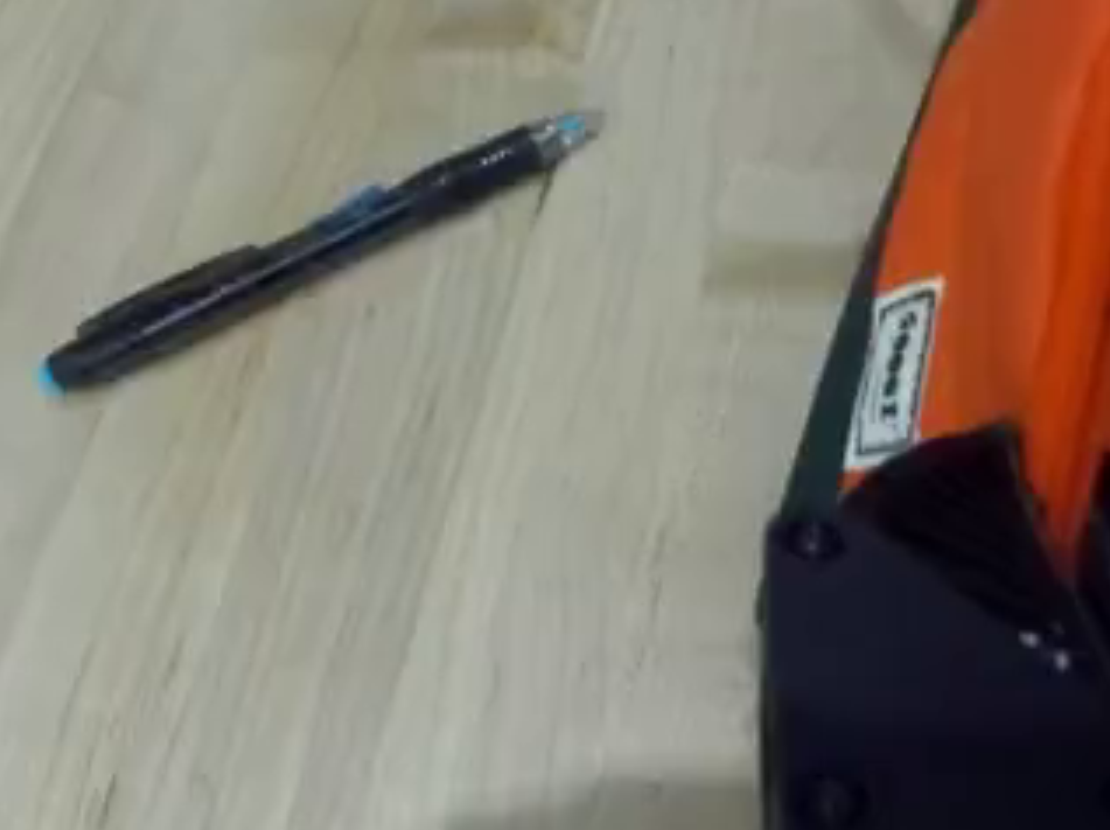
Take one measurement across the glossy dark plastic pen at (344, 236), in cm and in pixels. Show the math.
Physical size ≈ 14.7 cm
Edge pixels: (43, 374), (601, 120)
Size in the image = sqrt((601 - 43)^2 + (374 - 120)^2) = 613 px
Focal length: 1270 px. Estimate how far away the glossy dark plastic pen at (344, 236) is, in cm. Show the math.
Depth = focal length * physical size / size in the image = 1270 * 14.7 / 613 = 30.5 cm
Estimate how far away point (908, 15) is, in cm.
33.3
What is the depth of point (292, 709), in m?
0.271
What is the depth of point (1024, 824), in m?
0.112
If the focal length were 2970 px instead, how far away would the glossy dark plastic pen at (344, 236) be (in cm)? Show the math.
Depth = focal length * physical size / size in the image = 2970 * 14.7 / 613 = 71.2 cm
